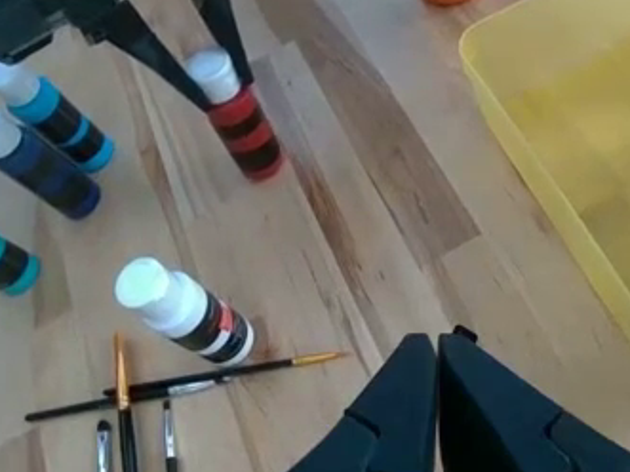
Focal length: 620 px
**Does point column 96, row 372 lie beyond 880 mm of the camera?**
Nope

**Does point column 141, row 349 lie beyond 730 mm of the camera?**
Nope

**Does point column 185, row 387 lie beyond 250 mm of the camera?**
Yep

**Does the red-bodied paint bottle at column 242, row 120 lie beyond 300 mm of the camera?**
Yep

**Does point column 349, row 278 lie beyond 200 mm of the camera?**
Yep

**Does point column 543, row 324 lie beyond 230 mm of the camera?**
Yep

